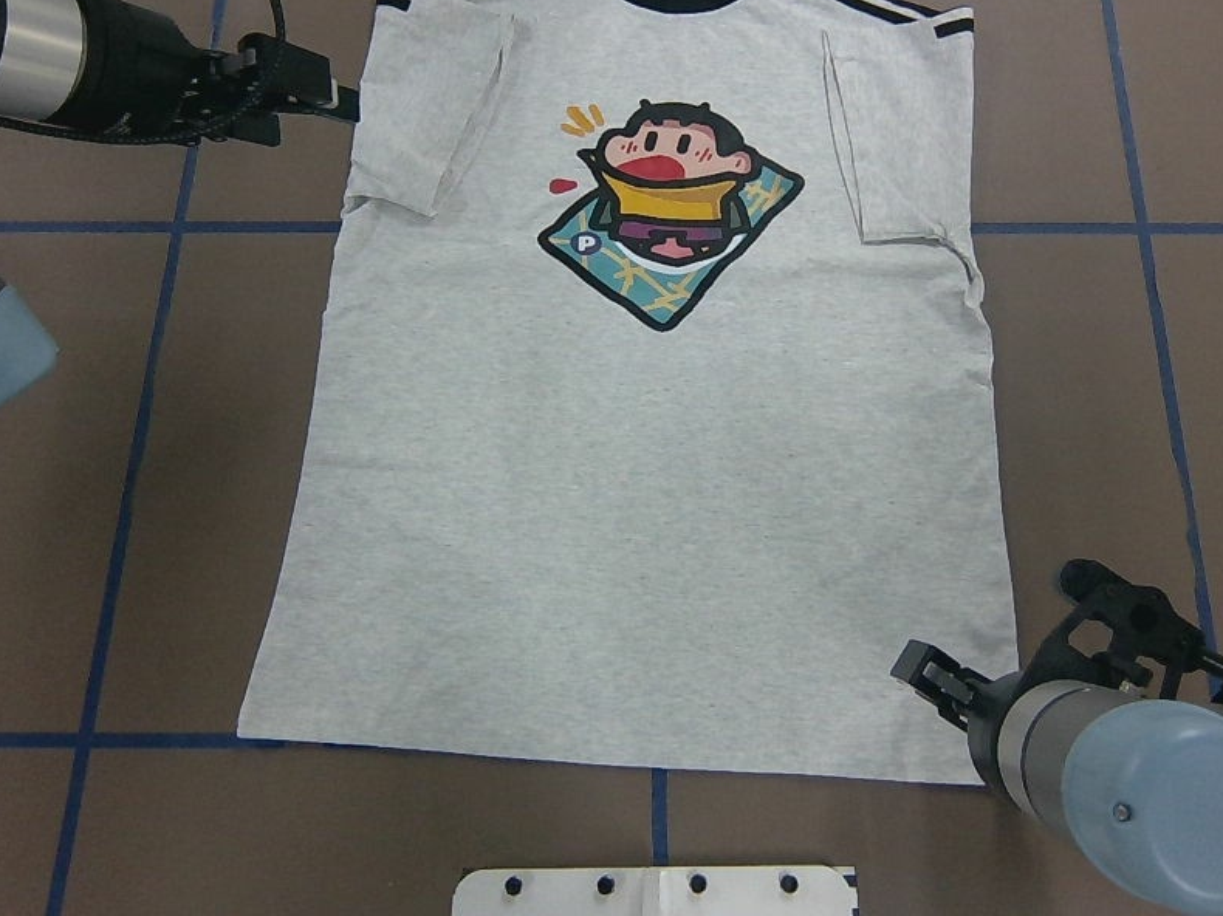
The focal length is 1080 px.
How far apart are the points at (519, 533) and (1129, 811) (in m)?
0.492
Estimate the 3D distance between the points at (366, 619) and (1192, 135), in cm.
78.6
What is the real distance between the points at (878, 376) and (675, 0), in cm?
39.2
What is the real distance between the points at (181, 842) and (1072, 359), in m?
0.736
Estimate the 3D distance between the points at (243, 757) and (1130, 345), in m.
0.729
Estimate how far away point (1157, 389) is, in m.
0.855
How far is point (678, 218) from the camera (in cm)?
90.1
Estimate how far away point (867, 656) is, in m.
0.778
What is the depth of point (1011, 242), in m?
0.897
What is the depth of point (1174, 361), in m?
0.862
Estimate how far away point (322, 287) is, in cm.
88.0
